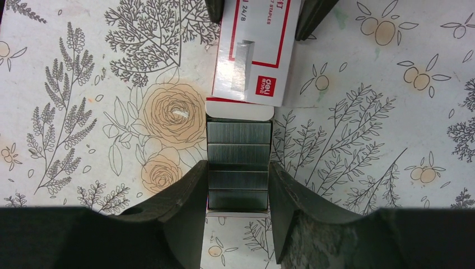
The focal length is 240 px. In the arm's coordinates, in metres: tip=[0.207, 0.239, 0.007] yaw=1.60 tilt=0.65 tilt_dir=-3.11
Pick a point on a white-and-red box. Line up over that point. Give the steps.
White-and-red box: pixel (259, 21)
Going straight down, the gripper lands at: (238, 166)
Gap right in the picture ≈ 0.010 m
Gap up in the picture ≈ 0.081 m
Picture right, in the arm's axes = (cos(yaw), sin(yaw)) = (cos(1.60), sin(1.60)) = (-0.029, 1.000)
Picture up, in the arm's axes = (-sin(yaw), cos(yaw)) = (-1.000, -0.029)
Move = gap right × picture right + gap up × picture up = 0.010 × (-0.029, 1.000) + 0.081 × (-1.000, -0.029) = (-0.081, 0.008) m
Target = tip + move = (0.207, 0.239) + (-0.081, 0.008) = (0.126, 0.247) m
Distance to move = √((-0.081)² + 0.008²) = 0.081 m
Lined up to begin with (within 0.02 m)? 0.081 ≥ 0.02, so no
